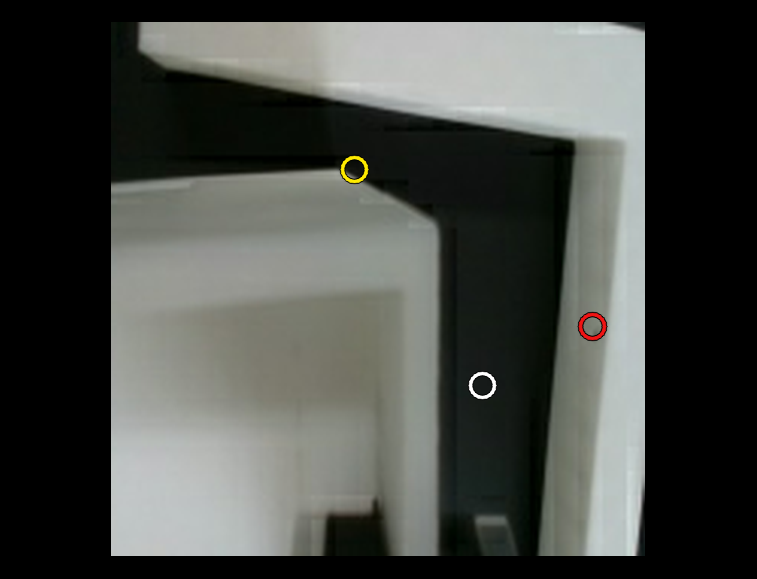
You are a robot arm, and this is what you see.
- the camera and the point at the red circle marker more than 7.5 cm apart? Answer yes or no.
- Yes
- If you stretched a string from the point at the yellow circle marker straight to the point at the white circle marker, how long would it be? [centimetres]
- About 6.9 cm
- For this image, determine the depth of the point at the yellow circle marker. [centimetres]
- About 17.3 cm
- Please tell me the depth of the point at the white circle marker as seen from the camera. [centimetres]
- About 19.0 cm
